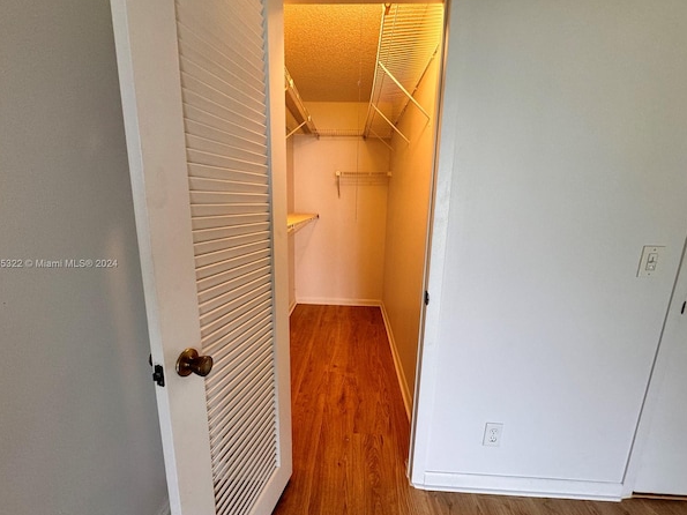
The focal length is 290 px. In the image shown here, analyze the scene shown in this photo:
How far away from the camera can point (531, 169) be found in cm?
116

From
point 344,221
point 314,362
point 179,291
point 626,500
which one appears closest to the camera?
point 179,291

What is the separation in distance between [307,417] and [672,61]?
2.34 meters

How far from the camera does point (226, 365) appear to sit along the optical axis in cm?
88

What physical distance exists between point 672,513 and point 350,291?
120 inches

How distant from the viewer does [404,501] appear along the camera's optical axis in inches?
53.7

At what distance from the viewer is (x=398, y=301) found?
2.62m

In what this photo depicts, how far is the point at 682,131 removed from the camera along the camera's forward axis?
110 cm

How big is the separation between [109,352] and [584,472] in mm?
2058

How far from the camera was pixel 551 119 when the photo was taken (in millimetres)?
1125

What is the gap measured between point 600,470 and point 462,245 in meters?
1.28

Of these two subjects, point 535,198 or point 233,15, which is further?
point 535,198

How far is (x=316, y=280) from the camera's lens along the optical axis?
13.0 ft

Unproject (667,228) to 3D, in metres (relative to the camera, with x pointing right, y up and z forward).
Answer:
(1.26, 0.11, 1.17)

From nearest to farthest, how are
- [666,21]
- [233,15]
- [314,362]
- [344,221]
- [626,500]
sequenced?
[233,15] → [666,21] → [626,500] → [314,362] → [344,221]

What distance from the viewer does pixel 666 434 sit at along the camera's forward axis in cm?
134

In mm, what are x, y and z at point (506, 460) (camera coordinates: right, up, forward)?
(774, -968, 1389)

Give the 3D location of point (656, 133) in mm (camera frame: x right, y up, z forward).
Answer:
(1149, 454, 1110)

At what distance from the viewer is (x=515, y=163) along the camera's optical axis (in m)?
1.16

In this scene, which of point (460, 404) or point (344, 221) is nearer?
point (460, 404)

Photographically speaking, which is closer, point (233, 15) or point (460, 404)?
point (233, 15)

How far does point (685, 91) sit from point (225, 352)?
5.94 feet

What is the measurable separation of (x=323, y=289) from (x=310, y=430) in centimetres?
230
